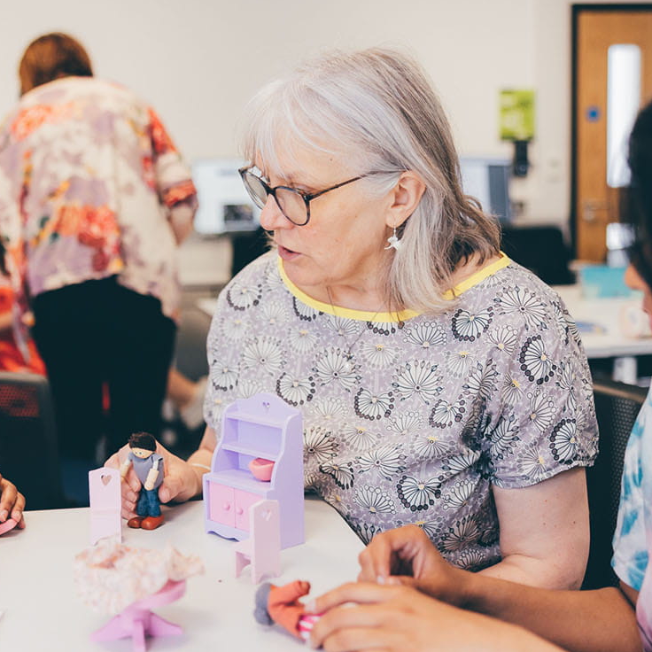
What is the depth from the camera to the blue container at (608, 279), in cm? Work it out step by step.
Opposite edges: (581, 291), (632, 291)
Real size parallel to the image plane ~ 18.6 cm
Size in the image = 632 - 581 = 51 px
Focal length ~ 940 px
Distance from the camera = focal length * real size / size in the image = 940 * 18.6 / 51 = 342.8 cm
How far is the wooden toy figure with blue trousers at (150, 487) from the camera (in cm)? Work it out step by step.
Opposite edges: (145, 432), (145, 529)
Real size parallel to the image plane ~ 13.3 cm
Size in the image = 529 - 432 = 97 px
Distance from the camera = focal length * real size / size in the image = 940 * 13.3 / 97 = 128.9 cm
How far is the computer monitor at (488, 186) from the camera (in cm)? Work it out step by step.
Opposite edges: (500, 159), (500, 223)
Real size parallel to the image plane ~ 34.8 cm
Size in the image = 223 - 159 = 64 px
Distance from the camera = focal length * real size / size in the image = 940 * 34.8 / 64 = 511.1 cm
